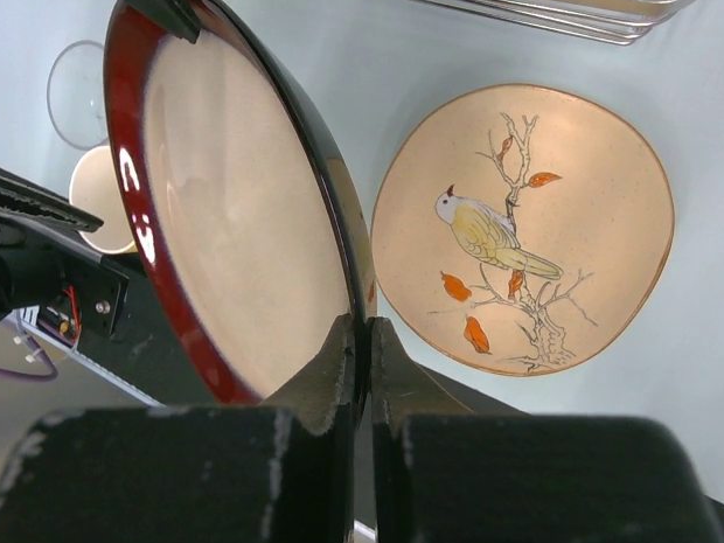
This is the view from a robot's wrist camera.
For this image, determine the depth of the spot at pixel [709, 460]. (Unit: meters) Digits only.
0.314
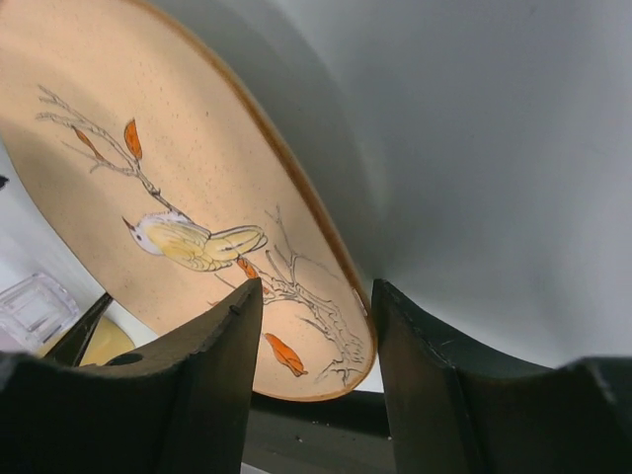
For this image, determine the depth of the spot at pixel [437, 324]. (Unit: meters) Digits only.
0.096
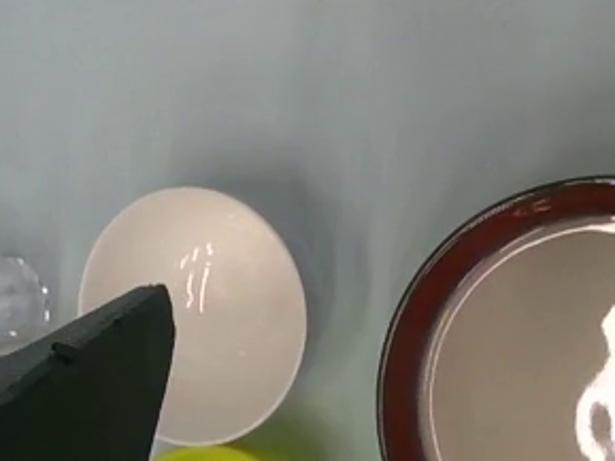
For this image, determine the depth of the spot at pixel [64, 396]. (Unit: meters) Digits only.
0.111
